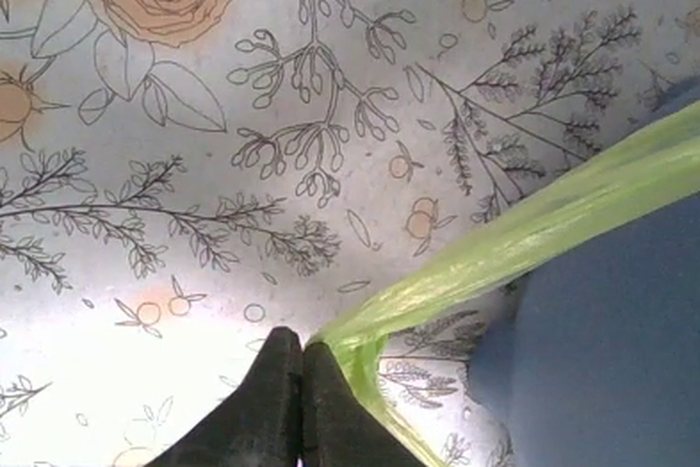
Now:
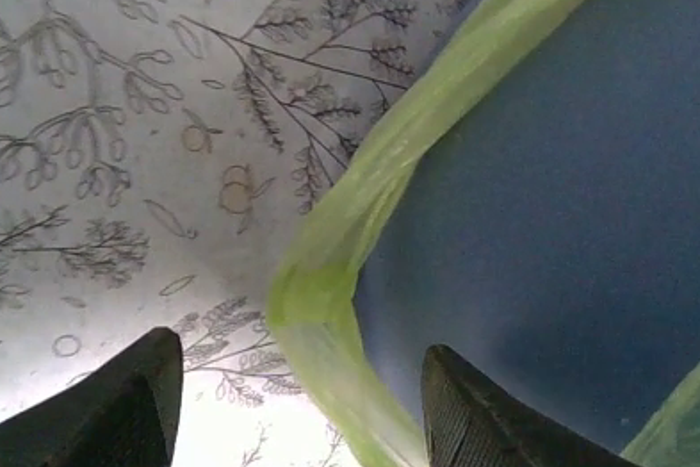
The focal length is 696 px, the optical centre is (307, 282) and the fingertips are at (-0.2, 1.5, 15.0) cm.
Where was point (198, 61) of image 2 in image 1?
[419, 103]
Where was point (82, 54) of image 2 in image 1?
[330, 79]
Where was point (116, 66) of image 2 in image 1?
[353, 94]
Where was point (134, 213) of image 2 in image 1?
[335, 217]
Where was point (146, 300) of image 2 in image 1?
[326, 292]
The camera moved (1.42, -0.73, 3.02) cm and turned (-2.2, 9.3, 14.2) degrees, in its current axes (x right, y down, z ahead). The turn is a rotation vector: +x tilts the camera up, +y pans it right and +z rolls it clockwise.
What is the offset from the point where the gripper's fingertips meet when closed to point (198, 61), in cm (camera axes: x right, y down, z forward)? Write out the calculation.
In image 1: (419, 103)
Lens distortion: small
With the camera's turn undone = (419, 103) rotated by (2.2, -9.3, -14.2) degrees = (256, 68)
Shift in x = 256 - 198 = 58 px
Pixels from centre = 256 - 307 = -51 px
Depth = (focal length * move right - pixels from centre * move ahead) / shift = (696 * 1.42 - (-51) * 3.02) / 58 = (988.32 - (-154.02)) / 58 = 1142.34 / 58 = 19.7 cm
Right of the camera = (x - centre x) * depth / focal length = (198 - 307) * 19.7 / 696 = -3.1 cm
Down from the camera = (y - centre y) * depth / focal length = (61 - 282) * 19.7 / 696 = -6.3 cm
From the fingertips = (right, down, depth) - fingertips = (-3.1, -6.3, 19.7) - (-0.2, 1.5, 15.0) = (-2.9, -7.8, 4.7) cm
Is that point where the fingertips would close? no
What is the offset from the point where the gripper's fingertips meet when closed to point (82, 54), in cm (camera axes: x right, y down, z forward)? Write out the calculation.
In image 1: (330, 79)
Lens distortion: small
With the camera's turn undone = (330, 79) rotated by (2.2, -9.3, -14.2) degrees = (162, 62)
Shift in x = 162 - 82 = 80 px
Pixels from centre = 162 - 307 = -145 px
Depth = (focal length * move right - pixels from centre * move ahead) / shift = (696 * 1.42 - (-145) * 3.02) / 80 = (988.32 - (-437.9)) / 80 = 1426.22 / 80 = 17.8 cm
Right of the camera = (x - centre x) * depth / focal length = (82 - 307) * 17.8 / 696 = -5.8 cm
Down from the camera = (y - centre y) * depth / focal length = (54 - 282) * 17.8 / 696 = -5.8 cm
From the fingertips = (right, down, depth) - fingertips = (-5.8, -5.8, 17.8) - (-0.2, 1.5, 15.0) = (-5.6, -7.3, 2.8) cm
Is that point where the fingertips would close? no
